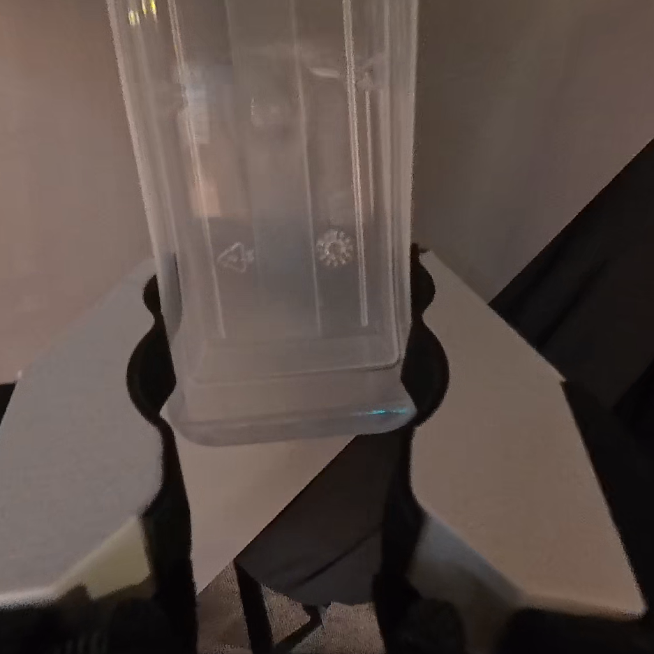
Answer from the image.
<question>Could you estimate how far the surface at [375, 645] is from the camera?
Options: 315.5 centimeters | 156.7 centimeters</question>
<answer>156.7 centimeters</answer>
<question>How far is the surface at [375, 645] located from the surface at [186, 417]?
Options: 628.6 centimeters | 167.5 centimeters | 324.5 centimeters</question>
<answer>167.5 centimeters</answer>
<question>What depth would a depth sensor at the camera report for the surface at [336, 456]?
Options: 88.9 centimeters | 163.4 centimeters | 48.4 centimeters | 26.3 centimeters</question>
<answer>26.3 centimeters</answer>
